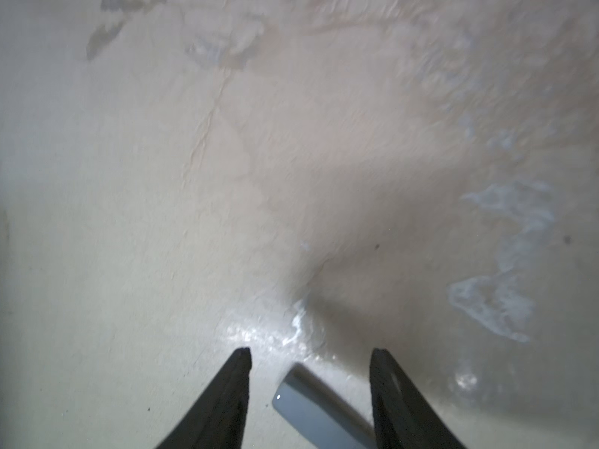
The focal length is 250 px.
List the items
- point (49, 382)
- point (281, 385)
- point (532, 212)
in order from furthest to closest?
point (49, 382) > point (281, 385) > point (532, 212)

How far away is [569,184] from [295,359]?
0.439 ft

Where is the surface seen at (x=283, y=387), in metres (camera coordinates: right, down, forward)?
(-0.008, 0.074, 0.124)

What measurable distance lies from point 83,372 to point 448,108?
25.8 cm

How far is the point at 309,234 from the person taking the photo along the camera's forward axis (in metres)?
0.123

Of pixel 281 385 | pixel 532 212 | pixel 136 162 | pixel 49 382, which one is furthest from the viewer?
pixel 49 382

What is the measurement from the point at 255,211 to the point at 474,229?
0.100 m

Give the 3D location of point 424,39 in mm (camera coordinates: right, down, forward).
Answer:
(53, -73, 104)

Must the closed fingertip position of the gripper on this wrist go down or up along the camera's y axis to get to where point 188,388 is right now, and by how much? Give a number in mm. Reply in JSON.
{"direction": "down", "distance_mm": 38}

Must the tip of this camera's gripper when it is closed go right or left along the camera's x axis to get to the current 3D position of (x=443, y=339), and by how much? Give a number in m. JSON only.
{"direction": "right", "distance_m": 0.057}

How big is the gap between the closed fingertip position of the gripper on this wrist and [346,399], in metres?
0.040

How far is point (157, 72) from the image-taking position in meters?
0.149

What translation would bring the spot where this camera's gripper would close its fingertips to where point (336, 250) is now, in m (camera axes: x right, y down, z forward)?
(0.013, -0.039, 0.023)

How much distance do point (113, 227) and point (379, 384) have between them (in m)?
0.170

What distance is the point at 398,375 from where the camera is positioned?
0.255 feet

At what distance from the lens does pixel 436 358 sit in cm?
10.7

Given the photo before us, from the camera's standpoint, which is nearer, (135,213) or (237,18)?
(237,18)

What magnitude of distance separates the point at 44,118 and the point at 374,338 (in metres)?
0.249

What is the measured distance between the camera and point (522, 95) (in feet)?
0.307

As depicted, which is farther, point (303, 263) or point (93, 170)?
point (93, 170)

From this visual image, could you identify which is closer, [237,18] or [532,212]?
[532,212]

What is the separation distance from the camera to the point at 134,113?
0.155 m

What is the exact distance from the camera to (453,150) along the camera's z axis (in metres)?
0.102

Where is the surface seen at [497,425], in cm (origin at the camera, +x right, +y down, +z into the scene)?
(8.2, 7.7, 10.0)

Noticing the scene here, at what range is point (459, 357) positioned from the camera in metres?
0.104

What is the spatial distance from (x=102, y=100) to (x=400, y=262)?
0.197 meters

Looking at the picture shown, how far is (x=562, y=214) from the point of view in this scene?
91mm
